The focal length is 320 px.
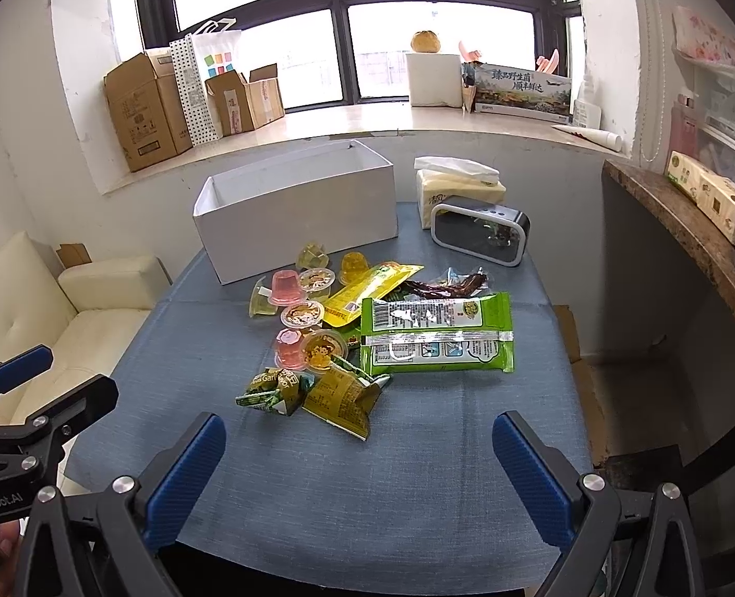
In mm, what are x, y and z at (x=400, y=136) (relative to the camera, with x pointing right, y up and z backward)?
(68, 327, -585)

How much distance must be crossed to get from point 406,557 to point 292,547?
88mm

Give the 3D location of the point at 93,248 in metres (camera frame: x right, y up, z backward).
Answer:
(-1.011, 0.211, -0.857)

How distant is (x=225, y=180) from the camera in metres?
0.535

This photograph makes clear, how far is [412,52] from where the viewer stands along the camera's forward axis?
733 mm

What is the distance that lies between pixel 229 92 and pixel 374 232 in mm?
724

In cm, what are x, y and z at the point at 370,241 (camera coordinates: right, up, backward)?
(0.4, 8.8, -49.0)

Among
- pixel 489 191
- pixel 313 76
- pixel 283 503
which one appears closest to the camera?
pixel 283 503

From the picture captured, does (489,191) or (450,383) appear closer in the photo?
(450,383)

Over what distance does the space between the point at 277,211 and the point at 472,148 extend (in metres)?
0.417

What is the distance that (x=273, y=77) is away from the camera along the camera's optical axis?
2.908ft

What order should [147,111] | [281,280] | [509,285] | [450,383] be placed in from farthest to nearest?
[147,111]
[509,285]
[281,280]
[450,383]

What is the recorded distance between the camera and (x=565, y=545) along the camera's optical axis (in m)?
0.051

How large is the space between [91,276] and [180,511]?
122.3 centimetres

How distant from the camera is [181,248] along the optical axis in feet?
2.720

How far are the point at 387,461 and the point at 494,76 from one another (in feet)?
3.080

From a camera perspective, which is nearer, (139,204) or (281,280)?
(281,280)

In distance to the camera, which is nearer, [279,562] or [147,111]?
[279,562]

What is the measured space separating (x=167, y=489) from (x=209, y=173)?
0.777 m

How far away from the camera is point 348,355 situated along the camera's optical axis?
0.325 metres

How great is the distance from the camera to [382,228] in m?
0.482

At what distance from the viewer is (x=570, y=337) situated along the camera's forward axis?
2.456 feet

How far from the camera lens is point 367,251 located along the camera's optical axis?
18.72 inches
